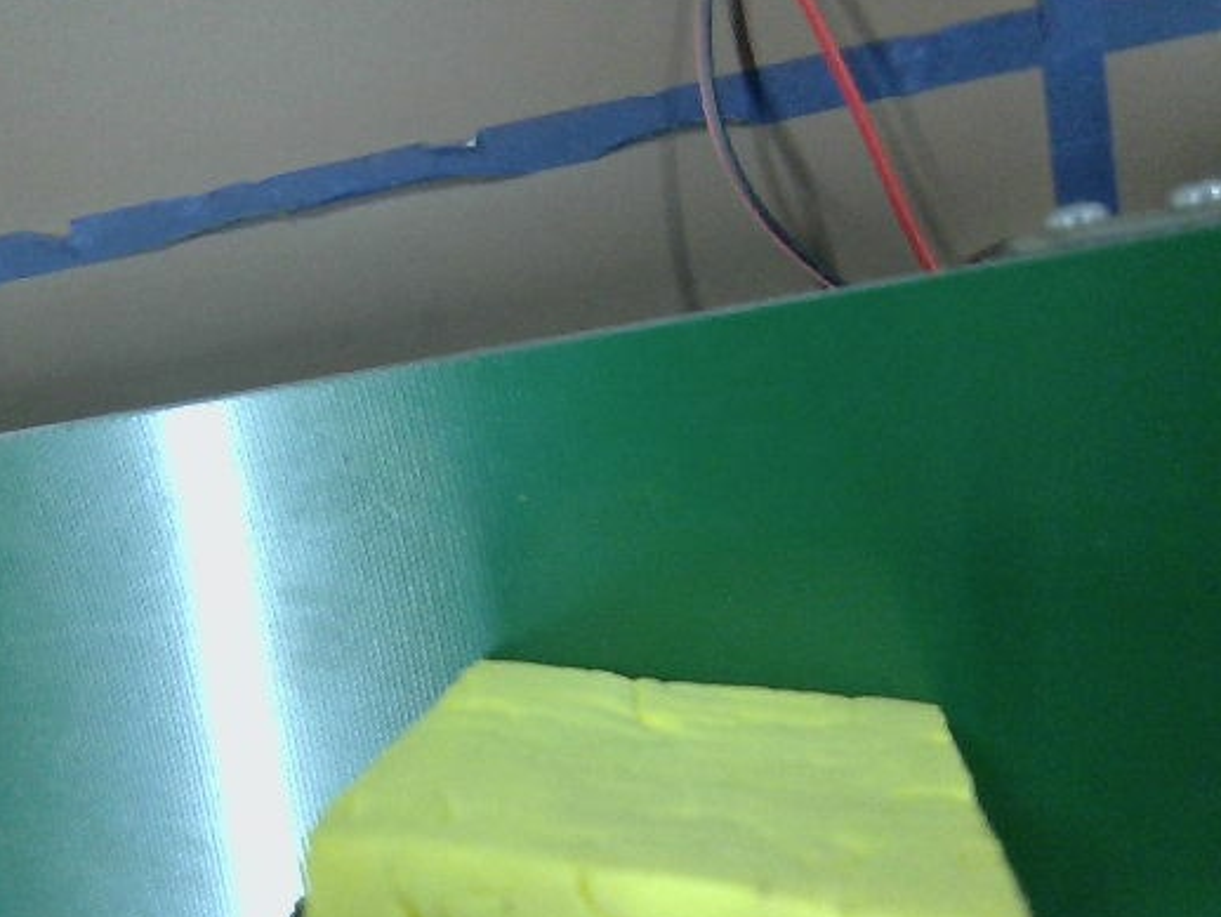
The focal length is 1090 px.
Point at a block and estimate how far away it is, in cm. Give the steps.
Location: (597, 885)
Opposite edges: (309, 880), (1012, 880)
Size in pixels = 1012 − 309 = 703 px
Real size ≈ 6.6 cm
Depth = focal length × real size ÷ size in pixels = 1090 × 6.6 ÷ 703 = 10.2 cm
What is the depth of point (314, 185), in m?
0.217
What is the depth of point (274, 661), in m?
0.158
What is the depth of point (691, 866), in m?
0.100
